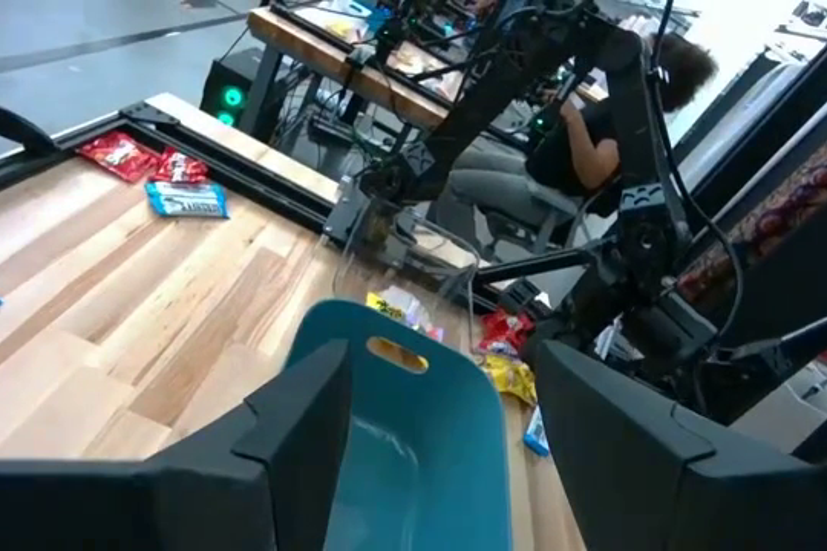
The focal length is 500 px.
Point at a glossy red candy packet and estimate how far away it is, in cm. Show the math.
Pixel: (181, 169)
Edge pixels: (160, 162), (204, 180)
Size in the image = √((204 − 160)² + (180 − 162)²) = 48 px
Physical size ≈ 6.3 cm
Depth = focal length × physical size / size in the image = 500 × 6.3 / 48 = 65.6 cm
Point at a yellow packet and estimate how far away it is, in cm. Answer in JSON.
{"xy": [509, 372], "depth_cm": 65.2}
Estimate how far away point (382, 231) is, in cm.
71.4
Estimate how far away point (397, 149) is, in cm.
68.1
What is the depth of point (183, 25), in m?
3.746
